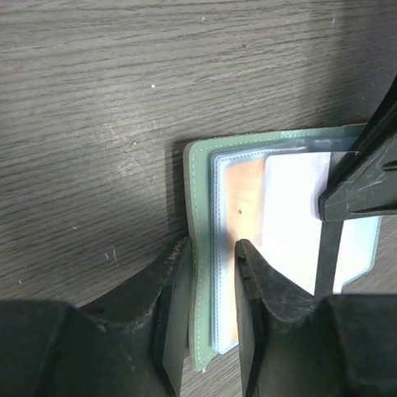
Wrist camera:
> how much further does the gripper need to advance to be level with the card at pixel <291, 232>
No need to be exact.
2 cm
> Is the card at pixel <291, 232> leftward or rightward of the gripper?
right
